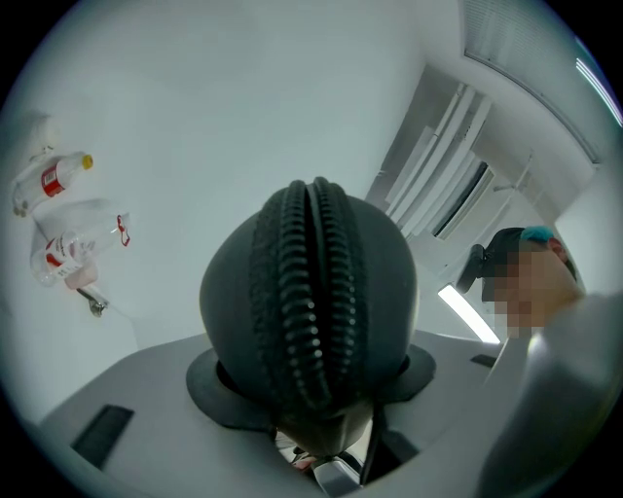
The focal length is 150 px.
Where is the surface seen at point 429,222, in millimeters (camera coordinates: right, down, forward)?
(1251, -287, 1325)

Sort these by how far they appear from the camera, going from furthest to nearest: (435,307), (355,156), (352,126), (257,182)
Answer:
(435,307), (355,156), (352,126), (257,182)

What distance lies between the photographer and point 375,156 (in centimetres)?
101.1

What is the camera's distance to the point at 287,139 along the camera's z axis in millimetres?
463

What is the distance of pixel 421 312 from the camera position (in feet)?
6.931

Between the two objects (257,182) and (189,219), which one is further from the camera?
(257,182)

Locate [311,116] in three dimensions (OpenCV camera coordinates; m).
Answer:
(-0.007, -0.505, 0.446)

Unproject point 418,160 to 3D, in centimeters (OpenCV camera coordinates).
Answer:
(99.3, -84.3, 109.1)

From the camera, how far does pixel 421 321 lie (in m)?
2.143

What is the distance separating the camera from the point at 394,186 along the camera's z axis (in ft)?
4.525

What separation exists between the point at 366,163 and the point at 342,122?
1.711ft

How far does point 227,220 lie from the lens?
0.518 metres

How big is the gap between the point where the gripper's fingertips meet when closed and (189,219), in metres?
0.526

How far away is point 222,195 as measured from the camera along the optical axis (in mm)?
437

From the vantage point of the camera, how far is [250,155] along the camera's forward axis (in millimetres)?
413

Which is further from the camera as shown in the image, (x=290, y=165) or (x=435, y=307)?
(x=435, y=307)

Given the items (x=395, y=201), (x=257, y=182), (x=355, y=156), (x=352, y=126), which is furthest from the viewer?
(x=395, y=201)

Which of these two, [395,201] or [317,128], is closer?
[317,128]

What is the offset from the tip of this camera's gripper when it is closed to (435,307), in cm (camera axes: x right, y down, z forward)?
(200.4, 91.7, 180.0)

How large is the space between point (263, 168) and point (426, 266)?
7.683 feet

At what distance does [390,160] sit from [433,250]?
1327 millimetres

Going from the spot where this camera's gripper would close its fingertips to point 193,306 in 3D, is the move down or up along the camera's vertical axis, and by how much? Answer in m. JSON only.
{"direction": "down", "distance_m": 0.270}

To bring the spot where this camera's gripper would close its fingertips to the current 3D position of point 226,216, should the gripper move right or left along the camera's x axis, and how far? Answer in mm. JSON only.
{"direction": "left", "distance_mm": 336}

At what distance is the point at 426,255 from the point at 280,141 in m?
2.234

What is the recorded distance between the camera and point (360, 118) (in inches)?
24.06

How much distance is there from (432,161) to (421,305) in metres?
2.229

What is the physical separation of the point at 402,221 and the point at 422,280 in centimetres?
116.4
